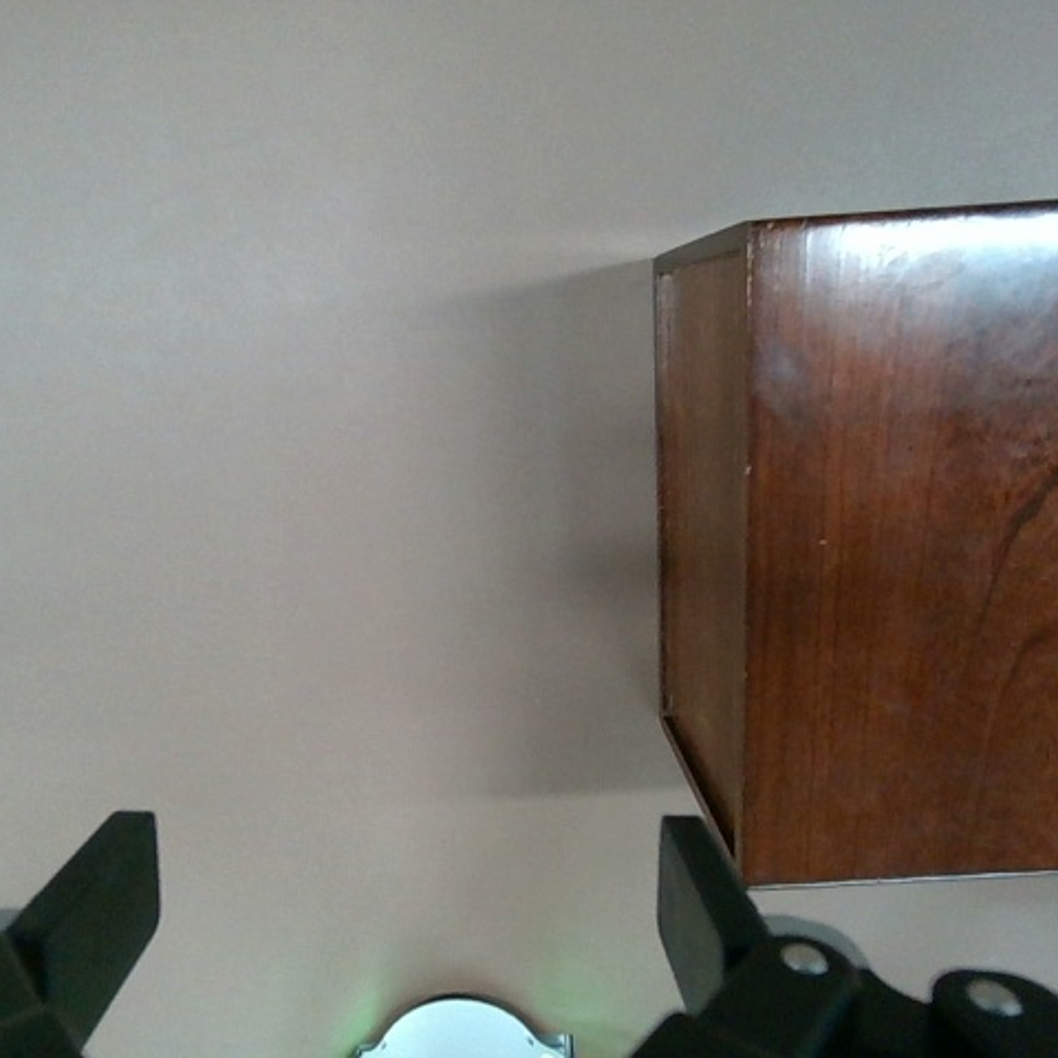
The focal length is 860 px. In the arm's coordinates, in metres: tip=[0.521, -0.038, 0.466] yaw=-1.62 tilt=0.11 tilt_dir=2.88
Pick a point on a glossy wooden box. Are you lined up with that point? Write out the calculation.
Glossy wooden box: pixel (907, 397)
Spot straight below the gripper: (462, 496)
Offset right in the picture ≈ 0.215 m
Offset up in the picture ≈ 0.075 m
Picture right, in the arm's axes = (cos(yaw), sin(yaw)) = (cos(-1.62), sin(-1.62)) = (-0.049, -0.999)
Picture up, in the arm's axes = (-sin(yaw), cos(yaw)) = (0.999, -0.049)
Move = offset right × picture right + offset up × picture up = 0.215 × (-0.049, -0.999) + 0.075 × (0.999, -0.049) = (0.064, -0.218) m
Target = tip + move = (0.521, -0.038) + (0.064, -0.218) = (0.585, -0.256) m
Distance to move = √(0.064² + (-0.218)²) = 0.227 m
Lined up (within 0.02 m)? 0.227 ≥ 0.02, so no
